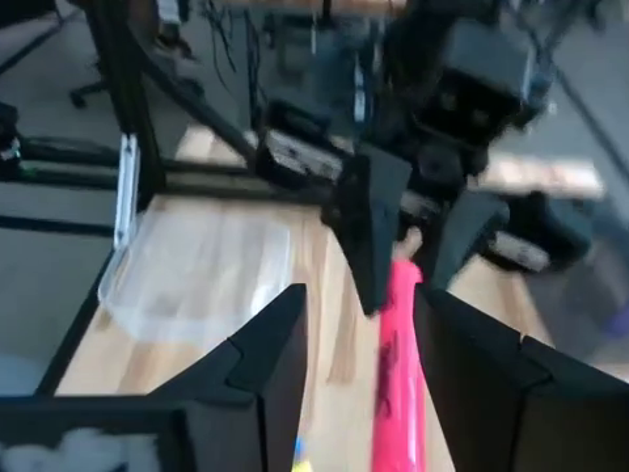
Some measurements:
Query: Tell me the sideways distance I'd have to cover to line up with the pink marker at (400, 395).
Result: Right by 1.2 centimeters.
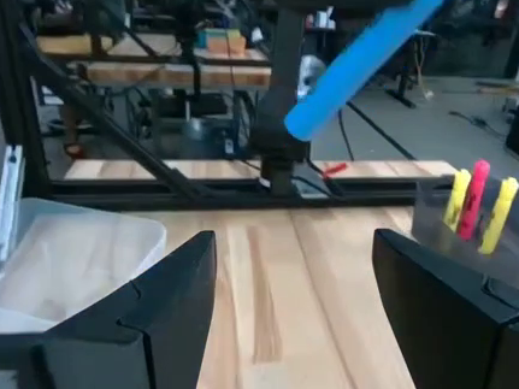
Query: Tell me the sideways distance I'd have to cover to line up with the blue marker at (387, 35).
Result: Right by 3.9 centimeters.
